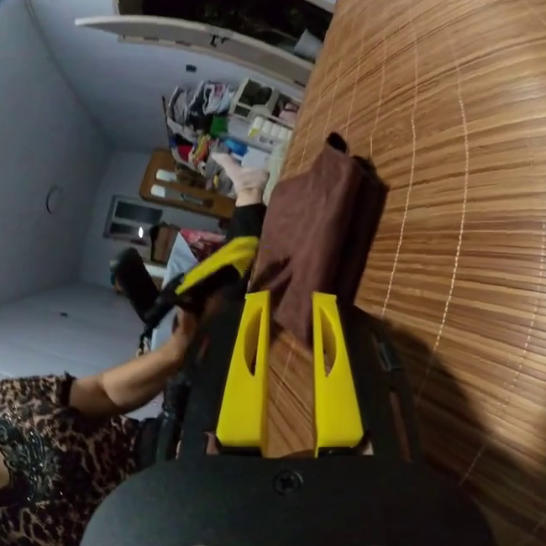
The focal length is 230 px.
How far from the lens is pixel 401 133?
0.233 metres

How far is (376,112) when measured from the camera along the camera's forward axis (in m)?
0.289

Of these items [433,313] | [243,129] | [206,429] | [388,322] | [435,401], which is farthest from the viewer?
[243,129]

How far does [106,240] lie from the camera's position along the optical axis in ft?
17.256

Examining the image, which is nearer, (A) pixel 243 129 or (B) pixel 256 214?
(B) pixel 256 214

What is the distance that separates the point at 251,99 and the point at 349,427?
3.192 m

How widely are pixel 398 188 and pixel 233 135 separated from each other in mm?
3025

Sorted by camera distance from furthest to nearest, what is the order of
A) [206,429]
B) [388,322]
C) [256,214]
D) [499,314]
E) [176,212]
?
[176,212] > [256,214] > [388,322] > [499,314] > [206,429]

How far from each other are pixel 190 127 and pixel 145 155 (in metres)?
3.331

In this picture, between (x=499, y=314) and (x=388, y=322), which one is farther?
(x=388, y=322)

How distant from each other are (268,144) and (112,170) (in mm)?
4803

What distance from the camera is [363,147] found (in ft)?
1.000

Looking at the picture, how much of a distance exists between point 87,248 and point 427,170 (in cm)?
707.1

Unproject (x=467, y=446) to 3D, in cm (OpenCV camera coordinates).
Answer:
(13.3, 11.5, 9.5)

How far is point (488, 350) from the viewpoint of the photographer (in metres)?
0.108

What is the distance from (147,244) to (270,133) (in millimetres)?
4273

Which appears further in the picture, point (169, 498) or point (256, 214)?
point (256, 214)

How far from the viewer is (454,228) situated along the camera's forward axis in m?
0.156

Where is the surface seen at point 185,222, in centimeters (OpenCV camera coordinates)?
(-216.0, -128.2, 556.5)

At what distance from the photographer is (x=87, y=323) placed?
10.536ft

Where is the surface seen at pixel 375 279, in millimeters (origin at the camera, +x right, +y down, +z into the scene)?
(108, 5, 232)

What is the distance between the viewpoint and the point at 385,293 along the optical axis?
214mm

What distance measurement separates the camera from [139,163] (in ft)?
16.930
